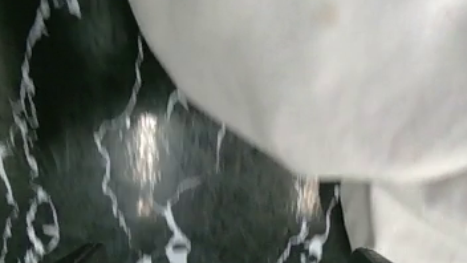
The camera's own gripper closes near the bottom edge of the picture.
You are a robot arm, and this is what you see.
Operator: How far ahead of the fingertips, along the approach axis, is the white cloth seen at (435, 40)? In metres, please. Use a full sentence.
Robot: In the gripper's forward direction, the gap from the tips to the white cloth seen at (435, 40) measures 0.076 metres.
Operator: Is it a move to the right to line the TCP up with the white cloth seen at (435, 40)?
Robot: yes
